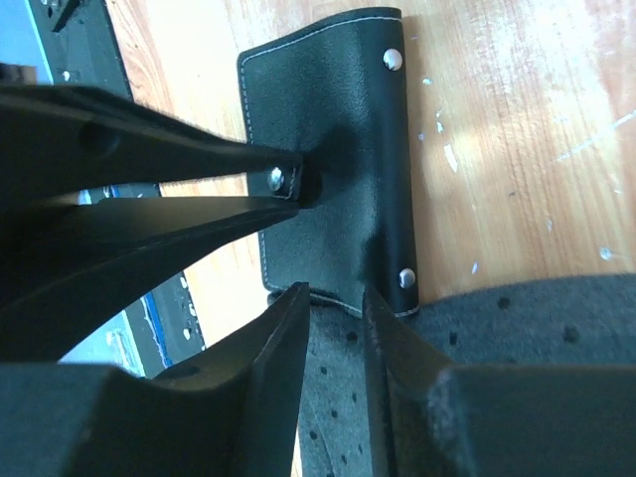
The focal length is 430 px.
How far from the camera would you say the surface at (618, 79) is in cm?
10.2
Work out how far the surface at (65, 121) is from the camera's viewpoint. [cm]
9.3
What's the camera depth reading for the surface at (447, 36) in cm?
13.0
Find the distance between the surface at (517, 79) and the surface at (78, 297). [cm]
13.0
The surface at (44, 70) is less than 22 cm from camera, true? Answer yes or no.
No
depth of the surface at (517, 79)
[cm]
11.9
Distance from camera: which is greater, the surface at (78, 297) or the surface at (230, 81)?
surface at (230, 81)
